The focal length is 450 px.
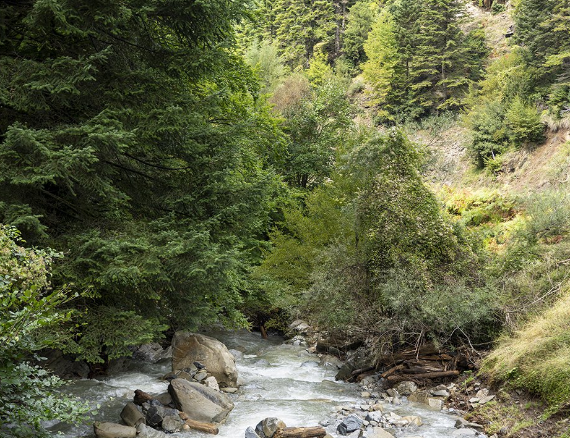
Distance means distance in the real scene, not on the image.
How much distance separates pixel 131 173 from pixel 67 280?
96.7 inches

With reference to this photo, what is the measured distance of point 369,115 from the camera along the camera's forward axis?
34462mm

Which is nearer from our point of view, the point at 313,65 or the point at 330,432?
the point at 330,432

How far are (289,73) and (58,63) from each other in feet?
101

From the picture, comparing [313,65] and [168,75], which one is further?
[313,65]

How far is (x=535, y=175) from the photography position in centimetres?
2055

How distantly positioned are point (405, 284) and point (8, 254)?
7.72 meters

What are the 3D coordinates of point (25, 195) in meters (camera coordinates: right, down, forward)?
(-3.52, -0.32, 6.17)

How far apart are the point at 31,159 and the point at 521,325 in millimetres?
8515

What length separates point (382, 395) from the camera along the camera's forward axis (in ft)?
28.9

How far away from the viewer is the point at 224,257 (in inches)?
247

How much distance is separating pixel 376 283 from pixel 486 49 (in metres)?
26.8

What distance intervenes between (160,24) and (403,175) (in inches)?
264

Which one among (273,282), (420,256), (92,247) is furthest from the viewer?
(273,282)

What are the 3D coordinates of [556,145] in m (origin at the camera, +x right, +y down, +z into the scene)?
(12.68, -3.45, 20.94)

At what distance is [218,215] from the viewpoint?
7.11 metres

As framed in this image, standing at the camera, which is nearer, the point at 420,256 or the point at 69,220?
the point at 69,220

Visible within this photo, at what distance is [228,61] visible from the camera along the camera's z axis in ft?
29.0

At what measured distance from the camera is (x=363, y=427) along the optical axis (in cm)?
697

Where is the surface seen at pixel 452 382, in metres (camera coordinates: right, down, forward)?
(3.24, 3.15, 8.71)

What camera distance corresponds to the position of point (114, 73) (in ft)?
22.8

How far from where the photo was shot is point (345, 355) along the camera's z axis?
11.6 m

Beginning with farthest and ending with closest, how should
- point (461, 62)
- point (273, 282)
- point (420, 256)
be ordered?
point (461, 62), point (273, 282), point (420, 256)
